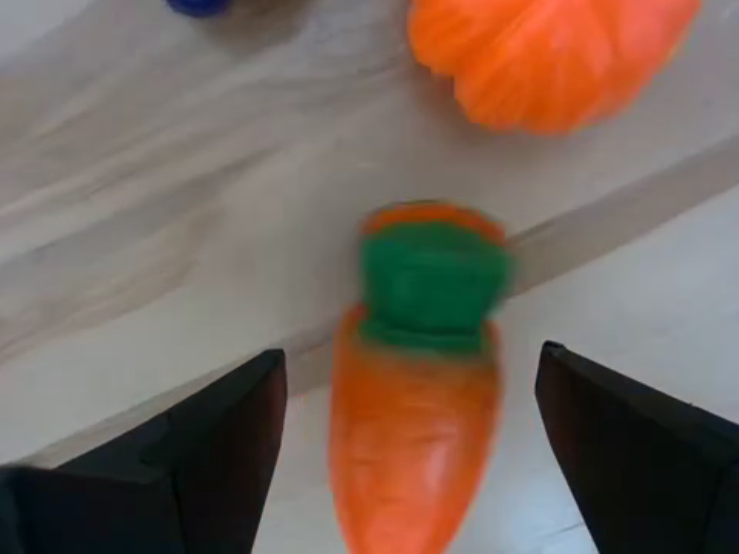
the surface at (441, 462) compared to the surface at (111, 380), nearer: The surface at (441, 462)
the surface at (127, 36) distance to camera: 113 mm
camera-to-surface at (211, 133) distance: 118 mm
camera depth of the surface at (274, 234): 125 mm
